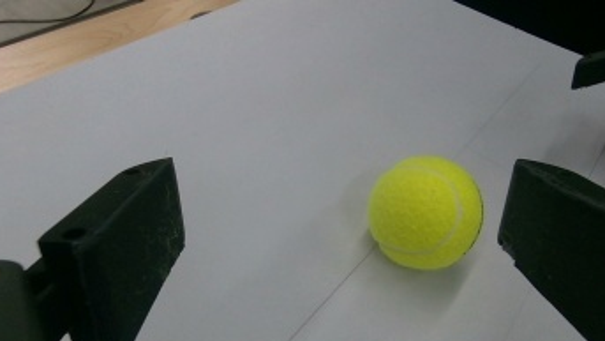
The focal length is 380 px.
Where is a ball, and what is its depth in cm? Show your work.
Location: (424, 212)
Opposite edges: (367, 212), (482, 212)
Size in pixels = 482 - 367 = 115 px
Actual size ~ 6.1 cm
Distance = focal length * actual size / size in pixels = 380 * 6.1 / 115 = 20.2 cm
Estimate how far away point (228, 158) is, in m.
0.272
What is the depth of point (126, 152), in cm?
26.4
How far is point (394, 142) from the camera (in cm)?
30.9
